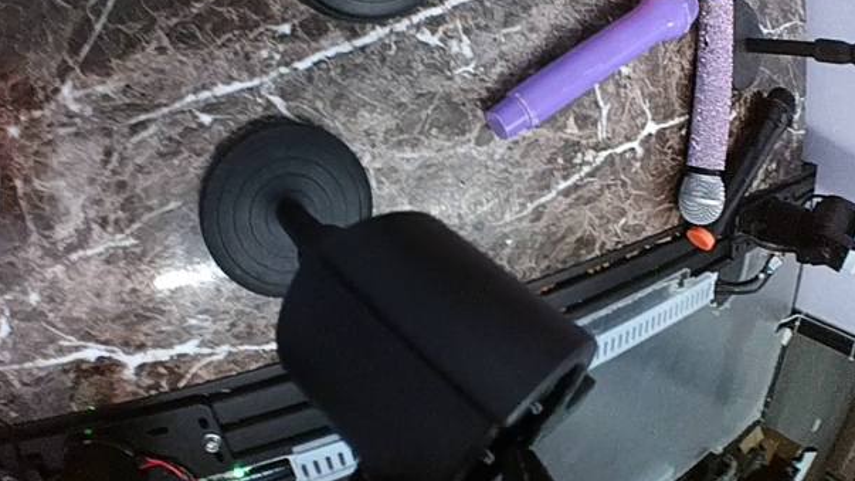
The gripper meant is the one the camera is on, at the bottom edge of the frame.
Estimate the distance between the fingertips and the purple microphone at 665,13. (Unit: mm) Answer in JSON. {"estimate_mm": 388}
